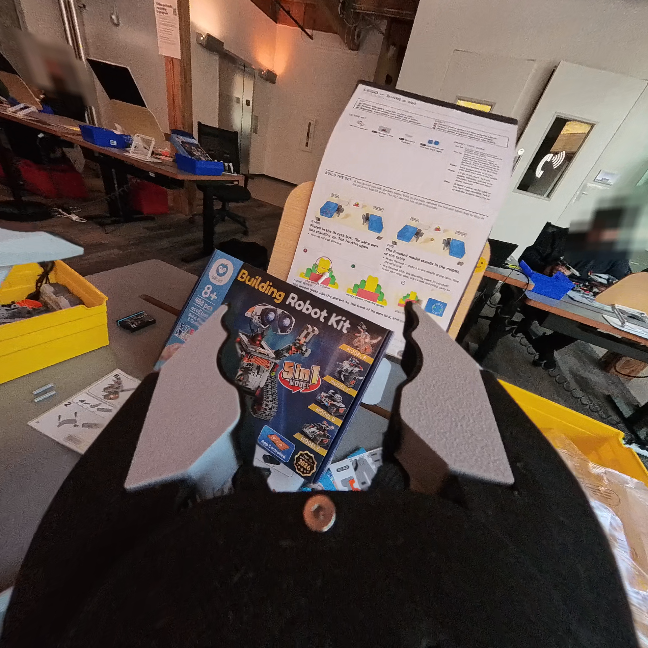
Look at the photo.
Input: Estimate the camera's range to the printed sheet at pixel <403, 217>.
1: 24.5 in
2: 16.8 in
Output: 2: 16.8 in
Input: checking depth order, point <644, 459> or point <356, 185> nearer the camera?
1: point <356, 185>
2: point <644, 459>
Output: 1: point <356, 185>
Input: Of the two, point <584, 113> and point <107, 457>, which is closest to the camera?
1: point <107, 457>
2: point <584, 113>
Output: 1: point <107, 457>
